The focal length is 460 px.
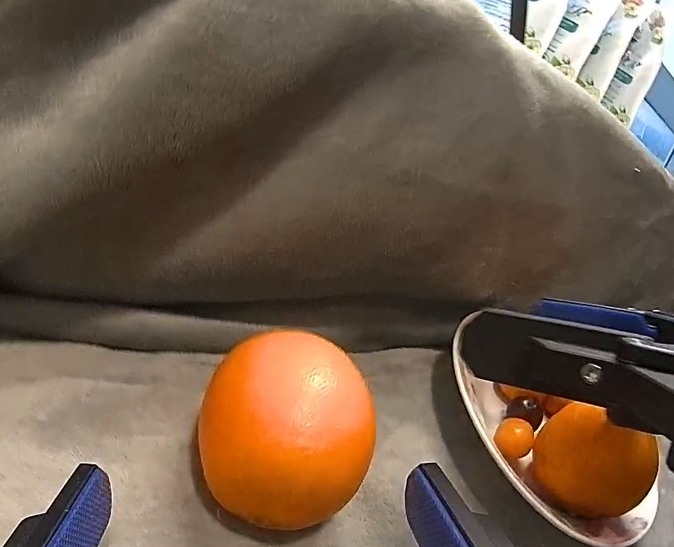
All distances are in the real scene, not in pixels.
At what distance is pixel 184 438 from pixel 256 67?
142mm

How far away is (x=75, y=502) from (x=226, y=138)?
0.426 feet

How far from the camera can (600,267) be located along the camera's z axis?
0.327 m

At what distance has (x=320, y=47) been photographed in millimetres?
157

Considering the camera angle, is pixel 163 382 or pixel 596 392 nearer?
pixel 596 392

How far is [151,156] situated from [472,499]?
0.207 m

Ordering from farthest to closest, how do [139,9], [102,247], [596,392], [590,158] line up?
[590,158] > [102,247] > [139,9] > [596,392]

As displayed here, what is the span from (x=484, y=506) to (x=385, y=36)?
0.711 ft

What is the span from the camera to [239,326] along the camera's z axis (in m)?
0.225

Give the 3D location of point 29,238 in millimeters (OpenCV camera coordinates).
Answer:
(-113, -17, 145)

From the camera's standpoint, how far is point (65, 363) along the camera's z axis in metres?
0.169

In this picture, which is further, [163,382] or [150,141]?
[163,382]

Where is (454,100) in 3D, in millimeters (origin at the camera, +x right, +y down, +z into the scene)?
(54, -78, 193)

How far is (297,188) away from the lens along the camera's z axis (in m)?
0.192

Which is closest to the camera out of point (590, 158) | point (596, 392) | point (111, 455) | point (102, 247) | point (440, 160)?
point (596, 392)

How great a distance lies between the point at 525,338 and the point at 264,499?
0.090 metres

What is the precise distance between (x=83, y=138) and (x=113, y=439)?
4.37 inches

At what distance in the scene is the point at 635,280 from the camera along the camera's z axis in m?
0.365

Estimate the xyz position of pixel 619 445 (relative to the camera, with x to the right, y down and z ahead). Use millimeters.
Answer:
(137, 73, 178)

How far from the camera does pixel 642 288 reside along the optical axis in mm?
380

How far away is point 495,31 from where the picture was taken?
191 millimetres

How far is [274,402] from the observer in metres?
0.137

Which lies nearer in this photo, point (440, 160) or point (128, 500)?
point (128, 500)
